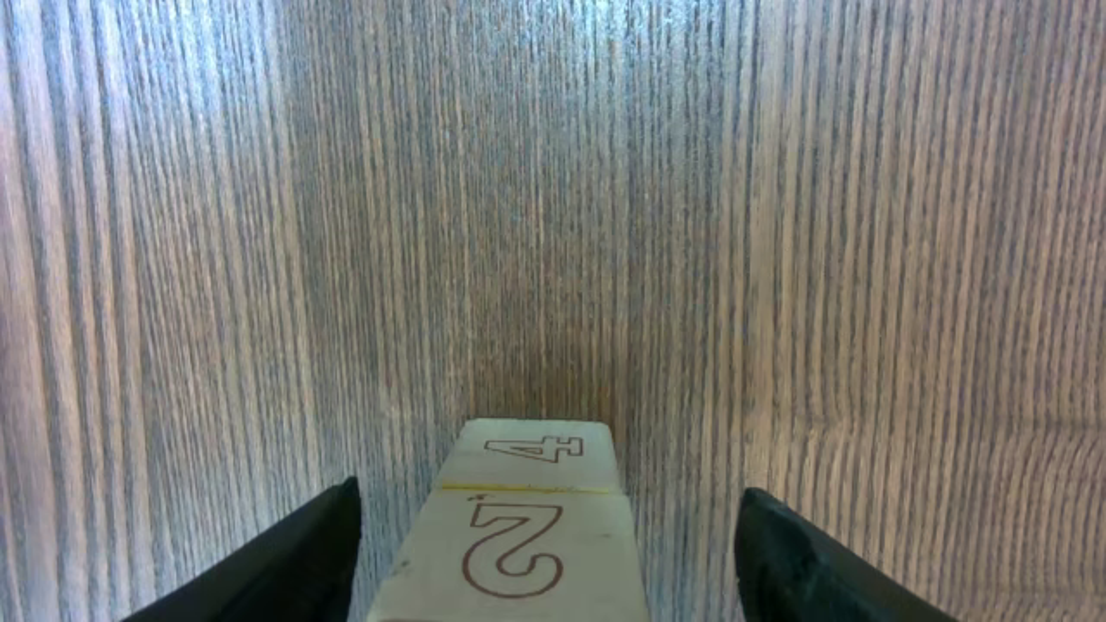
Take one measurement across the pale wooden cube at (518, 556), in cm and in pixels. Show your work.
Real span ≈ 3.0 cm
Endpoints: (398, 556), (636, 556)
Apparent span = 636 - 398 = 238 px
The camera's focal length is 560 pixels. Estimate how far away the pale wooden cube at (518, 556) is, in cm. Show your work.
Distance from the camera = focal length × real span / apparent span = 560 × 3.0 / 238 = 7.1 cm
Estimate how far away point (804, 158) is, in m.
0.106
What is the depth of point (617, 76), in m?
0.105
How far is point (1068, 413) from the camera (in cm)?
11.1
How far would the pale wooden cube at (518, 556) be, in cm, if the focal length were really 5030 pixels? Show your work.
Distance from the camera = focal length × real span / apparent span = 5030 × 3.0 / 238 = 63.4 cm
